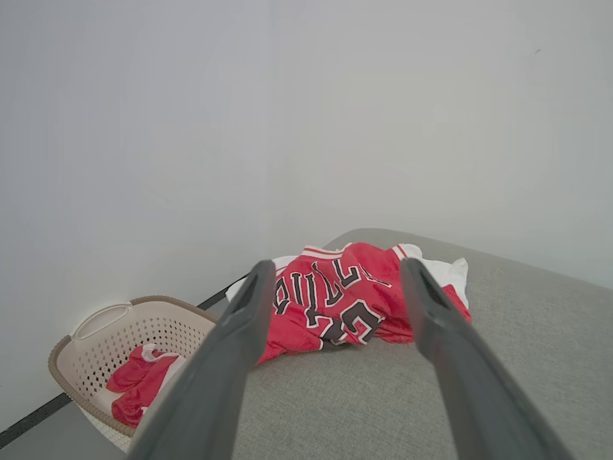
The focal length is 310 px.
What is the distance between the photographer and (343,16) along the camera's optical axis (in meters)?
0.666

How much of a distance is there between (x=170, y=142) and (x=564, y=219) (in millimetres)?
819

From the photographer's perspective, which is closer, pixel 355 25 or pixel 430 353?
pixel 430 353

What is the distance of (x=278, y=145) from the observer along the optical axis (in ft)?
2.840

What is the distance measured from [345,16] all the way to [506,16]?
0.323 metres

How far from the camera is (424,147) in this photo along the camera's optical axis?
0.669 meters

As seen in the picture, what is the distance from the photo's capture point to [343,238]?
587mm

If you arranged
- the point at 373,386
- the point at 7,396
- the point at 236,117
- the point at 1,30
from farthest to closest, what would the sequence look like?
the point at 236,117, the point at 7,396, the point at 1,30, the point at 373,386

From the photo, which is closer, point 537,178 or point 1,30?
point 1,30

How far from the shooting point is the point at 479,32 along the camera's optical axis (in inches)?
21.69

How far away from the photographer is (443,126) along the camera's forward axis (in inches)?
25.00

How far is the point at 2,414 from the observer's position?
1.800 feet

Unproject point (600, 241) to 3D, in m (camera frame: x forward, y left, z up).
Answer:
(0.556, -0.579, -0.023)

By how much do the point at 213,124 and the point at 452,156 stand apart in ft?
1.786

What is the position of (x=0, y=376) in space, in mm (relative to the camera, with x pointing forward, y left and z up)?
(533, 491, -236)

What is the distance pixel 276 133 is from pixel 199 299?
49.1 cm

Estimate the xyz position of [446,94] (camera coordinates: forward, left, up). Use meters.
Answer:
(0.612, -0.286, 0.277)

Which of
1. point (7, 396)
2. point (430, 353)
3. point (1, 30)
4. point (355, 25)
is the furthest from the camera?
point (355, 25)

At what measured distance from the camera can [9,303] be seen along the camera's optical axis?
0.521m

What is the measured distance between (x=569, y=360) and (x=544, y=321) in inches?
2.30

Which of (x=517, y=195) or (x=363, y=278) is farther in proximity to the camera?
(x=517, y=195)

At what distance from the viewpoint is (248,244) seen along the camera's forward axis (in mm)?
980

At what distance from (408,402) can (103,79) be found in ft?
2.130
